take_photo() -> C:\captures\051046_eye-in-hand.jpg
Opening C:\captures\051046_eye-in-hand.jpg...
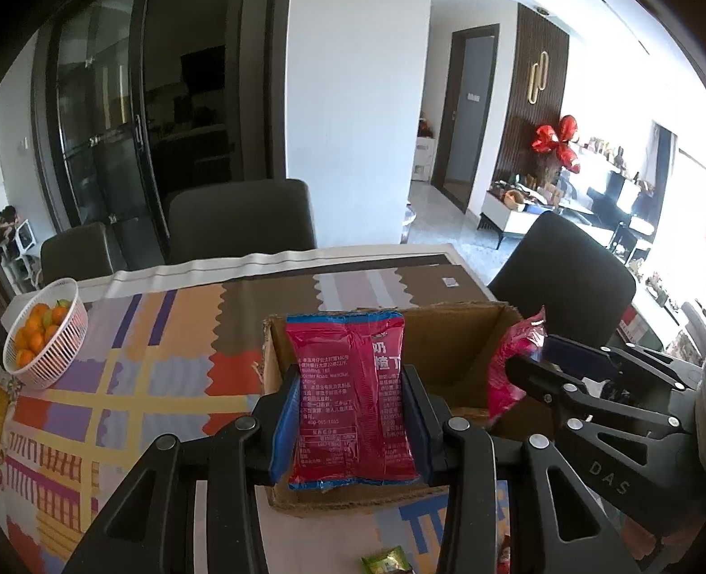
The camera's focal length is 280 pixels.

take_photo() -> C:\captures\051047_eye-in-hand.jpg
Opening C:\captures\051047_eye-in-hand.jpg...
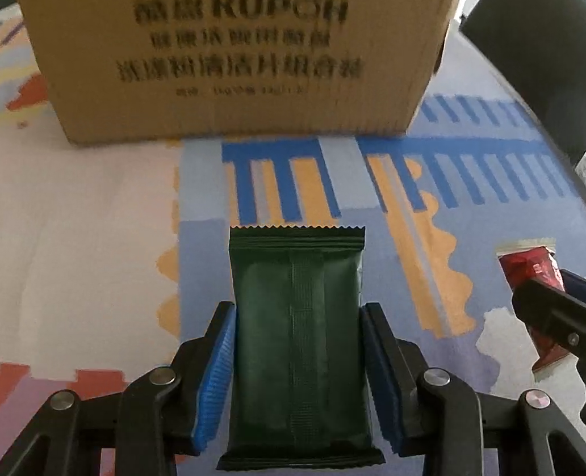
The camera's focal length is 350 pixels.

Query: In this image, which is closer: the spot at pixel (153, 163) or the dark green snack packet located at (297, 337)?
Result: dark green snack packet located at (297, 337)
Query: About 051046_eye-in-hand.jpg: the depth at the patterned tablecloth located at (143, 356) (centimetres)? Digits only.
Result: 32.9
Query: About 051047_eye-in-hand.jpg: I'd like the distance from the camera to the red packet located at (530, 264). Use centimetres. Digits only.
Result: 12.5
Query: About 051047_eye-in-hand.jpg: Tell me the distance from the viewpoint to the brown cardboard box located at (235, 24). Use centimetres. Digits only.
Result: 14.1
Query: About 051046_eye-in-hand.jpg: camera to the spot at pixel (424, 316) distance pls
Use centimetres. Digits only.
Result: 23.6
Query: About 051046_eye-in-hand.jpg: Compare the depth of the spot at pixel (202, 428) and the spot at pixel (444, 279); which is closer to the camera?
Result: spot at pixel (202, 428)
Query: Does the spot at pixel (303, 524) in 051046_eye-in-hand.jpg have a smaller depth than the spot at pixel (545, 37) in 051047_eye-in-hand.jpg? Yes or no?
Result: Yes
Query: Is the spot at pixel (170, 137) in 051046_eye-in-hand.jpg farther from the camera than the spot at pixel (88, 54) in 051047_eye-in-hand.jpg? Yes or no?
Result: Yes
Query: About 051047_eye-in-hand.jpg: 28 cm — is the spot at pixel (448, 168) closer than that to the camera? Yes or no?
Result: Yes
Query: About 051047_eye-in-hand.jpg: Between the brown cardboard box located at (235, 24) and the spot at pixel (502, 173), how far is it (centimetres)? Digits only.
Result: 20.3
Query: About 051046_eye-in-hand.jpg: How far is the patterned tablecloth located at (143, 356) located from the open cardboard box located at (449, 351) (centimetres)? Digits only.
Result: 43.4
